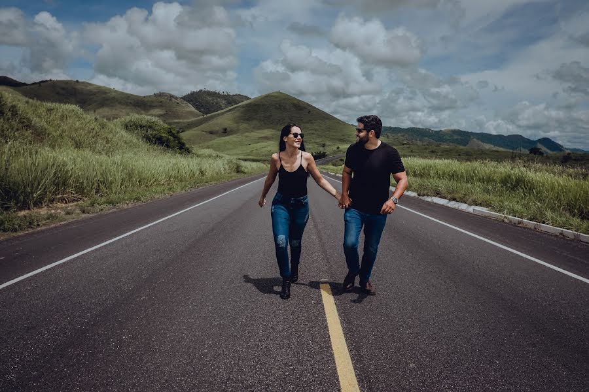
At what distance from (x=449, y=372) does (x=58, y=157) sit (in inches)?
554

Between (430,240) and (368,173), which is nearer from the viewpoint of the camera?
(368,173)

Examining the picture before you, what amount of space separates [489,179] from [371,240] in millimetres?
14303

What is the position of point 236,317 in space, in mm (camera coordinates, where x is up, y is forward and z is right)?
(-1332, 3572, -636)

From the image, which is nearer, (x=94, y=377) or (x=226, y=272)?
(x=94, y=377)

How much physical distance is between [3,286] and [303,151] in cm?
448

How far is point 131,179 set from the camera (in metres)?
16.3

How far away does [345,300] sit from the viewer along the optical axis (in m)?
4.01

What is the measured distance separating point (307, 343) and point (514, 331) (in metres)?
2.17

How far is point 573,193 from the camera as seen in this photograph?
10000 millimetres

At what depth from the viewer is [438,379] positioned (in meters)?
2.56

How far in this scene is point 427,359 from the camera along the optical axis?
283cm

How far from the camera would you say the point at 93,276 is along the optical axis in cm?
485

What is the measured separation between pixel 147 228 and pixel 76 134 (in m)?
17.5

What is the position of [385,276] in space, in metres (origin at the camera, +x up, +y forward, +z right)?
(-1.22, 4.93, 1.37)

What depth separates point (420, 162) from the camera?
24.2 metres

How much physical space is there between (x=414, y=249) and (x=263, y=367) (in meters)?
4.62

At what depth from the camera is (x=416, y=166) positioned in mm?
23719

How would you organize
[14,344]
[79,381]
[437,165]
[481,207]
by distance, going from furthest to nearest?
[437,165], [481,207], [14,344], [79,381]

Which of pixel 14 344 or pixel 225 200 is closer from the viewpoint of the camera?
pixel 14 344

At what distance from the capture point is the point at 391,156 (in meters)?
3.92

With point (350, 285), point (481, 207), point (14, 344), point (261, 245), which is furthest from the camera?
point (481, 207)

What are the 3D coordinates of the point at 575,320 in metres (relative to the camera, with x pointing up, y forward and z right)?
(-1.38, 3.61, 3.12)
